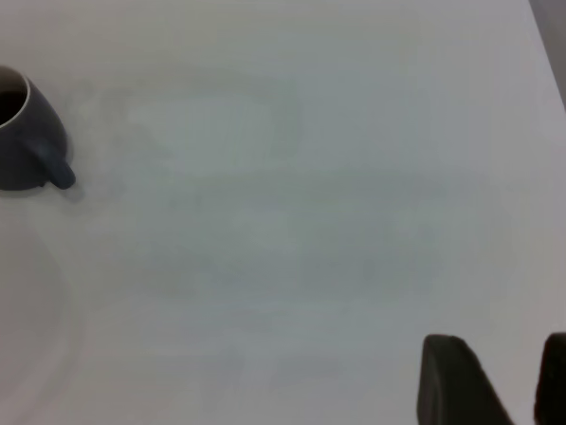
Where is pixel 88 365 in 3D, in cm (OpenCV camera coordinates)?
(-15.8, 12.5, 47.0)

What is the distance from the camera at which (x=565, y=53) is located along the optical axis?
0.80m

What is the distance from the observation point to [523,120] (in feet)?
2.02

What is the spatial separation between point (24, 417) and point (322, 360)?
239 mm

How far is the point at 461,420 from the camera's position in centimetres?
9.1

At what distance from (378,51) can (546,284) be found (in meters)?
0.31

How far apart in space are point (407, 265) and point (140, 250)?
0.796 feet

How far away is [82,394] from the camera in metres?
0.46

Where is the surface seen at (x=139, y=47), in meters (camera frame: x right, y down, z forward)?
(-0.161, -0.185, 0.650)

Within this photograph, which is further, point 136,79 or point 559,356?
point 136,79

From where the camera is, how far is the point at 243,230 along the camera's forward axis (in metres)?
0.54

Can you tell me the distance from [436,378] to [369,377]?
0.38 metres

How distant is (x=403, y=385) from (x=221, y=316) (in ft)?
0.53

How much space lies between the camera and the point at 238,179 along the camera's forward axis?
22.29 inches

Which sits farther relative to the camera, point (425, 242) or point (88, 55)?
point (88, 55)

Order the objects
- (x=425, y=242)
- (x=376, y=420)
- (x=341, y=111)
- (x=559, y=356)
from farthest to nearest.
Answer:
(x=341, y=111) → (x=425, y=242) → (x=376, y=420) → (x=559, y=356)

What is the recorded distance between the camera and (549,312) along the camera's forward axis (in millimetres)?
508

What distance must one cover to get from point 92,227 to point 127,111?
0.14 meters

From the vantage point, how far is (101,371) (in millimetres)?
468

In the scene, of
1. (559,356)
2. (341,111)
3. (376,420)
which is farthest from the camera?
(341,111)

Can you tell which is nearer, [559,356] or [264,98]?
[559,356]

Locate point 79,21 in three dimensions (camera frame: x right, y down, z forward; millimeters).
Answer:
(-235, -220, 668)

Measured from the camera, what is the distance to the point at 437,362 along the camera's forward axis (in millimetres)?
110
